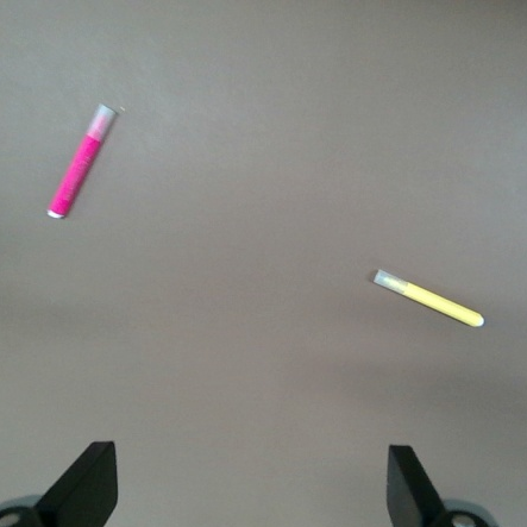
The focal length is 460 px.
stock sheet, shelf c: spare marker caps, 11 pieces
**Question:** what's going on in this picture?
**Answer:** a pink marker and a yellow marker are lying apart on a plain greyish surface, with two dark gripper fingers at the bottom edge.

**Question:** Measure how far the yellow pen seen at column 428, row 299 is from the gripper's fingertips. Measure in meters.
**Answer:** 0.396 m.

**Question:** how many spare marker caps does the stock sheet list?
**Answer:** it lists 11 pieces.

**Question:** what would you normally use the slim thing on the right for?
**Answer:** it looks like a marker, so it's for drawing, colouring or writing.

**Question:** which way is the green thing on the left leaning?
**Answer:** the thing on the left is actually pink, not green, and its top leans to the right.

